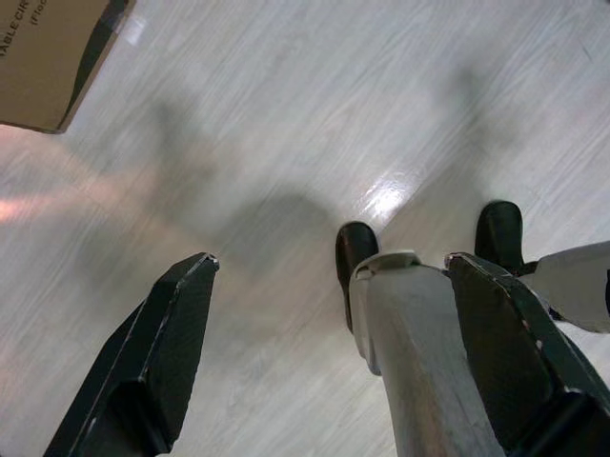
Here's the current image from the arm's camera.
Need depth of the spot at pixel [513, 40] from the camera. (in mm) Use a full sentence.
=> The z-distance from the camera to the spot at pixel [513, 40] is 587 millimetres.
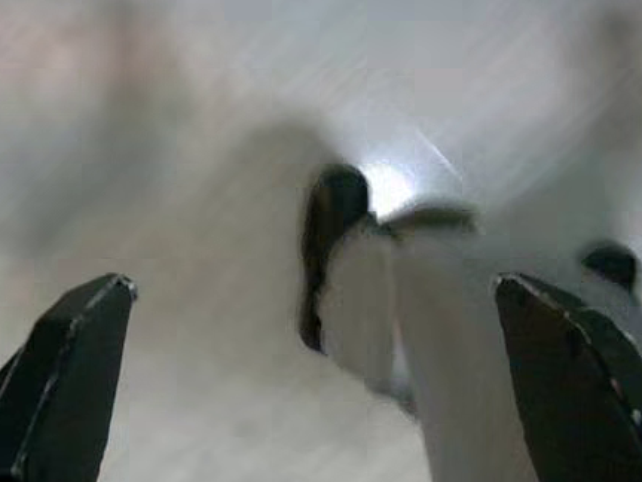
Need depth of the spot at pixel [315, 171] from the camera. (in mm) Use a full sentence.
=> The z-distance from the camera to the spot at pixel [315, 171] is 590 millimetres.
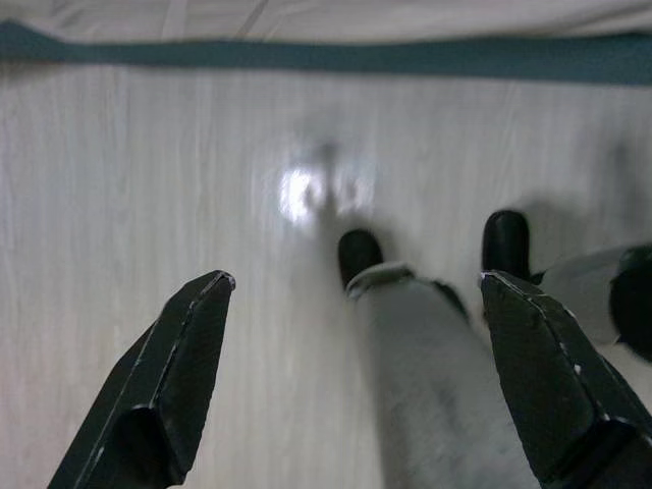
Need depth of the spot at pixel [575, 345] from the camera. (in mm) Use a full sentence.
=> The z-distance from the camera to the spot at pixel [575, 345] is 76 millimetres.
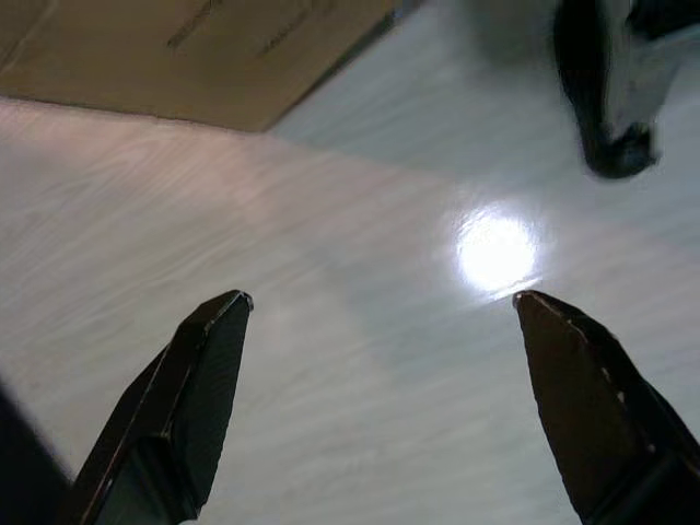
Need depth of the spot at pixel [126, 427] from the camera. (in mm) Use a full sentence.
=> The z-distance from the camera to the spot at pixel [126, 427] is 67 millimetres.
